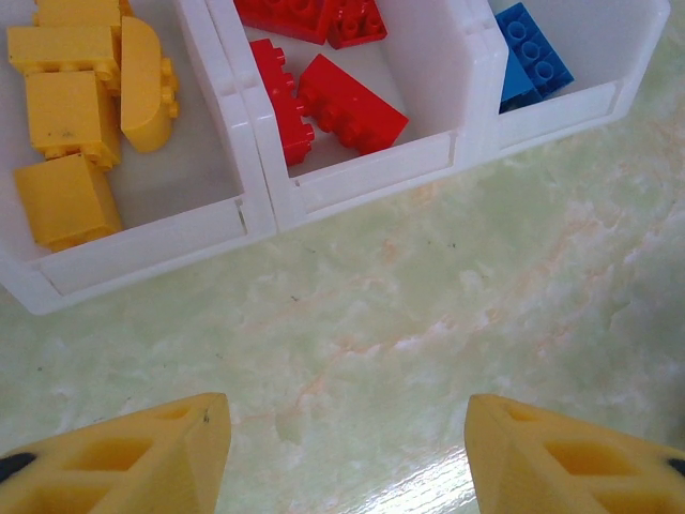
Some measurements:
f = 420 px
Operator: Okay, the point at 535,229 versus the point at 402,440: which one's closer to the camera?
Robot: The point at 402,440
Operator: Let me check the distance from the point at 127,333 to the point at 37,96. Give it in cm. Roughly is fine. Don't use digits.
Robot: Thirteen centimetres
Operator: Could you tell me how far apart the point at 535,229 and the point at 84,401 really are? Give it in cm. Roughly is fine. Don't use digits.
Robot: Twenty-nine centimetres
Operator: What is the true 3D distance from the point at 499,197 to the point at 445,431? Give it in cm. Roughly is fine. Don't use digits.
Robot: Fifteen centimetres
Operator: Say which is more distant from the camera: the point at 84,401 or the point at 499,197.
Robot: The point at 499,197
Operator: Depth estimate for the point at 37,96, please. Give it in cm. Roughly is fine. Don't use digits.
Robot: Twenty-one centimetres
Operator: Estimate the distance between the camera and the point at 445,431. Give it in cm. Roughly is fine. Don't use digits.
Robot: Twenty-five centimetres
